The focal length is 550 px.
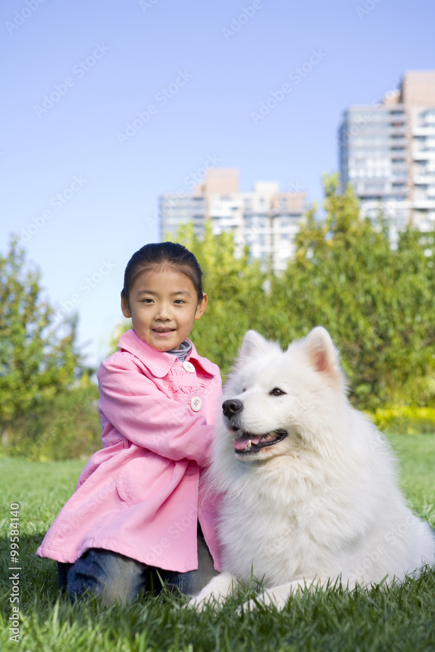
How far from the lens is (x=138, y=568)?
259cm

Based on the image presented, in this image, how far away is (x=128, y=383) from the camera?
9.26 ft

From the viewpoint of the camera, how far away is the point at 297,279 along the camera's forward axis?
1339cm

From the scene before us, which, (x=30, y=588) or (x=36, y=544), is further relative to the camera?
(x=36, y=544)

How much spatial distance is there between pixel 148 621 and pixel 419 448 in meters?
7.77

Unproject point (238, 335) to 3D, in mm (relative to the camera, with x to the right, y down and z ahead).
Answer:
(478, 217, 12578)

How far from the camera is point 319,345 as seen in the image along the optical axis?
2.53 m

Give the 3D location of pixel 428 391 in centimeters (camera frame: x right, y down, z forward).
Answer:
(482, 149, 1252)

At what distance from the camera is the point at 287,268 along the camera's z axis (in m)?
18.3

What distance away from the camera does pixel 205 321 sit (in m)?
14.4

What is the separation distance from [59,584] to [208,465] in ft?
3.18

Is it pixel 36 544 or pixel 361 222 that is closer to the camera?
pixel 36 544

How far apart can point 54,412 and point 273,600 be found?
44.2 ft

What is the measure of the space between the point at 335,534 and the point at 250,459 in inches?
19.0

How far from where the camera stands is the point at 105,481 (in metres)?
2.77

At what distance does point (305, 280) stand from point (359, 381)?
274cm

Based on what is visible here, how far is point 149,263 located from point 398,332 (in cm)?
999

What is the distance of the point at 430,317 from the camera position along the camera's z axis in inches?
464

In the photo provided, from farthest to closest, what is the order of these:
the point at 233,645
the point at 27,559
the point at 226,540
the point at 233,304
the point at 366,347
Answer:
1. the point at 233,304
2. the point at 366,347
3. the point at 27,559
4. the point at 226,540
5. the point at 233,645

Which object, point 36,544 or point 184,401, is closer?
point 184,401

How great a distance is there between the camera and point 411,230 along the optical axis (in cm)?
1444

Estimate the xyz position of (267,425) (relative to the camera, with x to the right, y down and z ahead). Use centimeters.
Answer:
(22, 43, 239)

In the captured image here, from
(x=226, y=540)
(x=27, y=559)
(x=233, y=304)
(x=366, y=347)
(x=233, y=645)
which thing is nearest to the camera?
(x=233, y=645)
